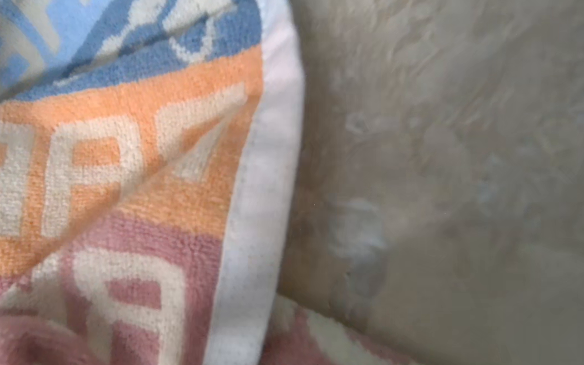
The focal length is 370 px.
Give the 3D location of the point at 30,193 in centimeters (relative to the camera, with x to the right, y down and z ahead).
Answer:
(-9.4, 0.3, 11.8)

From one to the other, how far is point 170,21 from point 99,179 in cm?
5.6

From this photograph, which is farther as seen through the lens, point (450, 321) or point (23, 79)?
point (23, 79)

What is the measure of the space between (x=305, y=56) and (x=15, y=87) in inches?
5.01

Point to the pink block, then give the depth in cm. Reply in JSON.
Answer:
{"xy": [131, 303], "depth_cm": 10.1}

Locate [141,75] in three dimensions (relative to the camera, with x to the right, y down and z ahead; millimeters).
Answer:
(-50, -34, 118)

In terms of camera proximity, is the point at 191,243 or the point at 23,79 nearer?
the point at 191,243

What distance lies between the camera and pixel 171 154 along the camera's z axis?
116 mm

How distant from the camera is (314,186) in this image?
0.385 ft

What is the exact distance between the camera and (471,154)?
0.105m

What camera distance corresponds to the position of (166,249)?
0.099 meters

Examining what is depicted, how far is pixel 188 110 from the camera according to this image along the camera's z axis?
0.378ft

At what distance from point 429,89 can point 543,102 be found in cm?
2.2

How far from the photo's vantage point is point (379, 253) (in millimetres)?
112

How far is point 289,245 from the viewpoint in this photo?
4.72 inches

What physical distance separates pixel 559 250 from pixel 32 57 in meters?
0.184

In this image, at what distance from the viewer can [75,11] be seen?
0.134 meters
